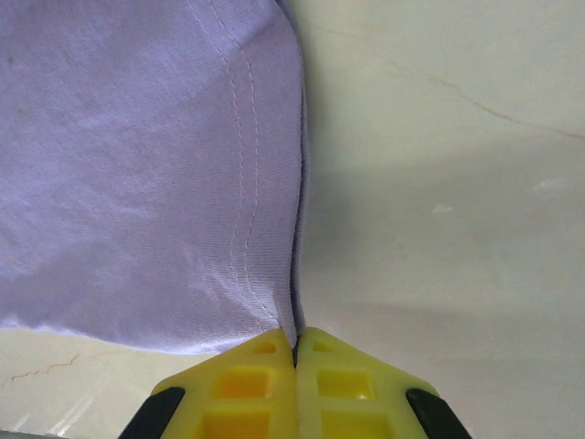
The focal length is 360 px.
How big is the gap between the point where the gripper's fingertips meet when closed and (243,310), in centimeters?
3.7

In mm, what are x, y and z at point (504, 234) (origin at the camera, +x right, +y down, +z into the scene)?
(58, 4, 98)

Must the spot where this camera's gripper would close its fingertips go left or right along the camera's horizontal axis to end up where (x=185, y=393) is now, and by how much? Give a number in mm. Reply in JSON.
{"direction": "left", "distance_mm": 19}

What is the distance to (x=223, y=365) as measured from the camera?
0.235 feet

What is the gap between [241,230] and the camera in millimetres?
116

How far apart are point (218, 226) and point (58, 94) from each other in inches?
2.73

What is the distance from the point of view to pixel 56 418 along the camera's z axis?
0.260 metres

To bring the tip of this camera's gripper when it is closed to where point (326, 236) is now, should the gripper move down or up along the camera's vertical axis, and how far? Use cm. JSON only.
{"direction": "up", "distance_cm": 2.8}

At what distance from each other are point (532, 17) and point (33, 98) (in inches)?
5.80

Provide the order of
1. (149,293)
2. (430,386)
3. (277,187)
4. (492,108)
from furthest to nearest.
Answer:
(149,293) > (277,187) > (492,108) > (430,386)

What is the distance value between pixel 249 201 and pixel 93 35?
68mm

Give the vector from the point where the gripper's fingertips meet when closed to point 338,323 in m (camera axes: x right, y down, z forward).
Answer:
(0.016, 0.004, 0.037)

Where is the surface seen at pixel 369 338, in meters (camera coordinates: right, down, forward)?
(0.029, 0.043, 0.131)

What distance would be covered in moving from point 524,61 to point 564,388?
105 mm

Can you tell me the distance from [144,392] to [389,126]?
195mm

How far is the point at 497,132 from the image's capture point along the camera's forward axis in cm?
8.6

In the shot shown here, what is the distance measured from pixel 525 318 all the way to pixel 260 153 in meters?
0.094

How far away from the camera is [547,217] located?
9.2 cm

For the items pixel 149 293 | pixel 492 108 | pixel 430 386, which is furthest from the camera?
pixel 149 293

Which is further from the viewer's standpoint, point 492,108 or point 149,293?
point 149,293

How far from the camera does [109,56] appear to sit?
107 mm

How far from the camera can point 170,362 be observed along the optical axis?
17.7 centimetres

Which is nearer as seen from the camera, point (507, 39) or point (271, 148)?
point (507, 39)

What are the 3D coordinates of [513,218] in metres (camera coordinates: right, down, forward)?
(0.059, 0.000, 0.095)

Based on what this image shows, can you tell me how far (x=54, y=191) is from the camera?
14.0 cm

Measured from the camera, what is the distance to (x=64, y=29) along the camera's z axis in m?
0.108

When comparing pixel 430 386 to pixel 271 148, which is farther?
pixel 271 148
